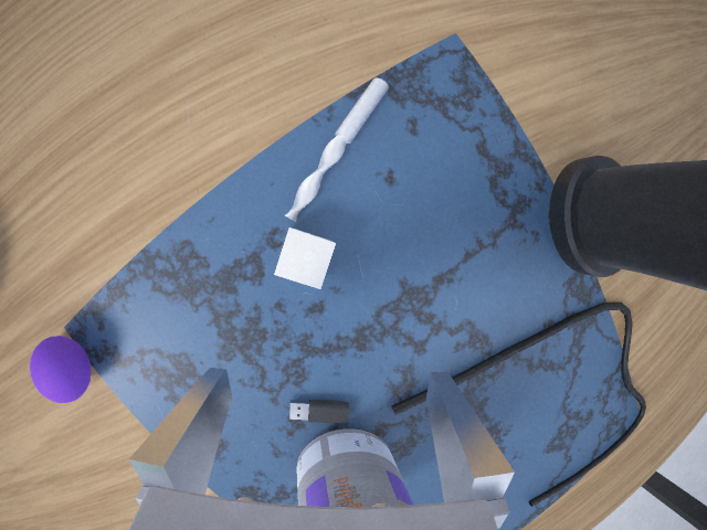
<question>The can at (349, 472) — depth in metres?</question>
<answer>0.175 metres.</answer>
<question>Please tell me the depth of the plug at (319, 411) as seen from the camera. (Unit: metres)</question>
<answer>0.211 metres.</answer>
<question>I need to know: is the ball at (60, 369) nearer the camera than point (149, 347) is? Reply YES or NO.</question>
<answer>YES.</answer>
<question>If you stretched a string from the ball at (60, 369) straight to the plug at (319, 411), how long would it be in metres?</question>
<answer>0.160 metres.</answer>
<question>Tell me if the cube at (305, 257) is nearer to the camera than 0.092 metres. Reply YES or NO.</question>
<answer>NO.</answer>
